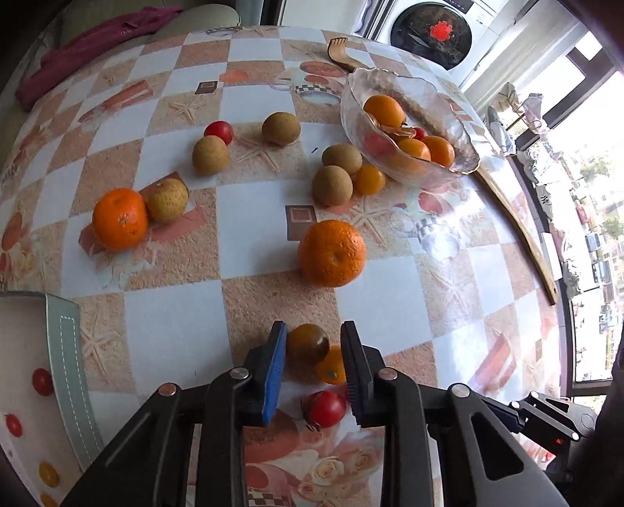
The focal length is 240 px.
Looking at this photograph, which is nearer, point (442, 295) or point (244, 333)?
point (244, 333)

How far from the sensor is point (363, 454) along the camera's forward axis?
0.118 m

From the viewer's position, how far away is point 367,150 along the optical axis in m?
0.154

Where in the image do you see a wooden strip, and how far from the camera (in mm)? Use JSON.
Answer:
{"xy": [519, 226], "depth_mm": 206}

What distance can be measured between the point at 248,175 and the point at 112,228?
95 millimetres

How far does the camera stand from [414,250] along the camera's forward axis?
0.167 meters

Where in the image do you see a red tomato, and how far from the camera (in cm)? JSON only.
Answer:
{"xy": [327, 408], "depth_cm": 10.8}

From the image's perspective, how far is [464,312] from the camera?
0.164 metres

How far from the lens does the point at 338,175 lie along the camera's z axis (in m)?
0.140

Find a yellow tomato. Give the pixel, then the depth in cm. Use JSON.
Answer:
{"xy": [334, 371], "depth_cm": 11.6}

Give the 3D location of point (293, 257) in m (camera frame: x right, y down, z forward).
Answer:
(-0.012, -0.005, 0.144)

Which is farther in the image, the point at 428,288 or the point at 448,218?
the point at 448,218

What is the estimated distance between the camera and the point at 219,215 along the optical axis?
0.459ft

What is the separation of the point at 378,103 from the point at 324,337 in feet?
0.609

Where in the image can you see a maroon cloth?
[98,39]

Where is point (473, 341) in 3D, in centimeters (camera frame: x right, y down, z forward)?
(13.1, 6.2, 15.9)

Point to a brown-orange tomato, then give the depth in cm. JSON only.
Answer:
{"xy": [307, 347], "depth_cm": 11.5}

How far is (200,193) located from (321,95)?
15.5 cm

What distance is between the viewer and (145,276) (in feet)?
0.391

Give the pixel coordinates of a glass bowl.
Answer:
(460,164)

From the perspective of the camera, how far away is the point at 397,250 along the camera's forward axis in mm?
163

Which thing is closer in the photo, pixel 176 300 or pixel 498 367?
pixel 176 300

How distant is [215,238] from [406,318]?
133 mm
